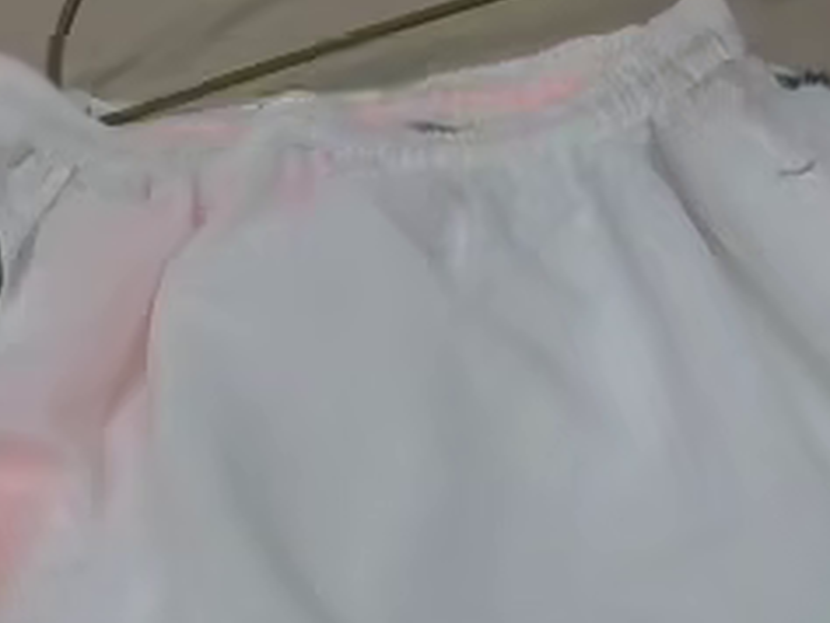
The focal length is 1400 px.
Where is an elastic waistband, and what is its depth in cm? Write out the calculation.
Pixel: (590, 82)
Edges: (0, 132), (742, 56)
Apparent size = sqrt((742 - 0)^2 + (132 - 56)^2) = 746 px
Actual size ≈ 23.0 cm
Depth = focal length * actual size / apparent size = 1400 * 23.0 / 746 = 43.2 cm
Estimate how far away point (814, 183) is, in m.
0.356
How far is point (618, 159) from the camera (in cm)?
38.3
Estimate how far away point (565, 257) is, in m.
0.355
